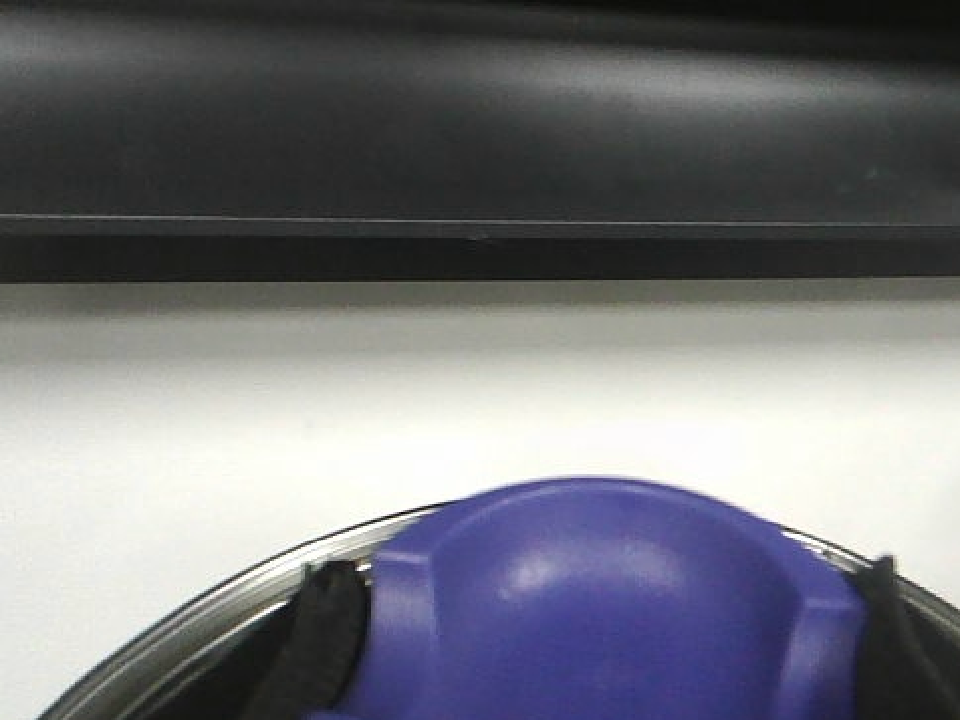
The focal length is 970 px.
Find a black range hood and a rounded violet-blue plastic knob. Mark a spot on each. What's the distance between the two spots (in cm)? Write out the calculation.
Black range hood: pixel (623, 98), depth ≈ 38.7 cm
Rounded violet-blue plastic knob: pixel (605, 675), depth ≈ 11.5 cm
Offset in the image plane ≈ 14.0 cm
Depth offset = 38.7 − 11.5 = 27.2 cm
Total distance = √(offset in the image plane² + depth offset²) = √(14.0² + 27.2²) = 30.6 cm
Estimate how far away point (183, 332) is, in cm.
39.1
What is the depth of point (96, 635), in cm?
40.9
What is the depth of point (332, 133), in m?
0.354
